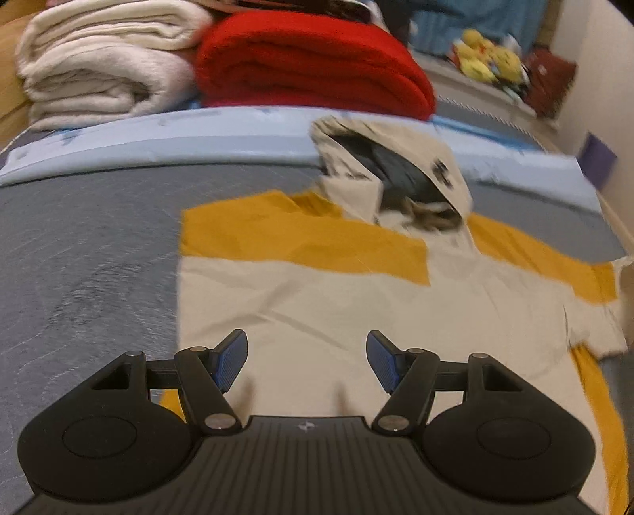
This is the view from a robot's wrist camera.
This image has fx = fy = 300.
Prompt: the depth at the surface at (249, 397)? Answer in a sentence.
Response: Along the camera's viewing axis, the surface at (249, 397) is 21.9 centimetres out.

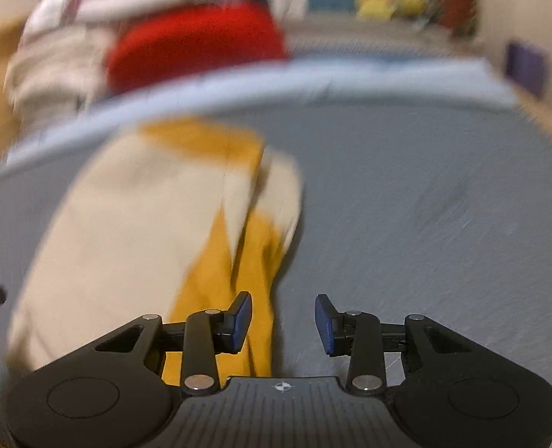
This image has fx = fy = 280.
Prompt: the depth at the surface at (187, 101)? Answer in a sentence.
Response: Along the camera's viewing axis, the surface at (187, 101) is 66.0 centimetres out.

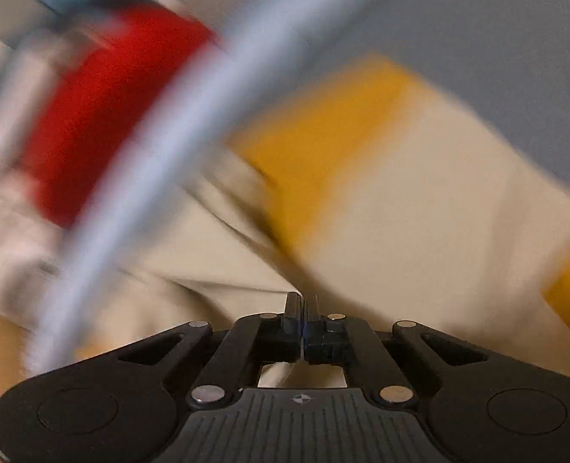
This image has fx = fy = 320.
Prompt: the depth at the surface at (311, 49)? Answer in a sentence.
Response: Along the camera's viewing axis, the surface at (311, 49) is 39.8 centimetres out.

